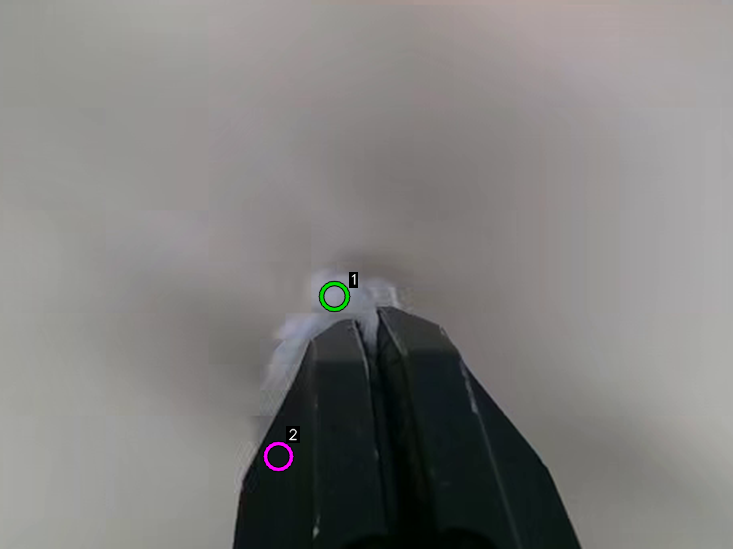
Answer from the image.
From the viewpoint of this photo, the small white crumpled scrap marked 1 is 118 mm away.
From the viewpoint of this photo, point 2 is 64 mm away.
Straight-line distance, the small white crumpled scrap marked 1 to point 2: 56 mm.
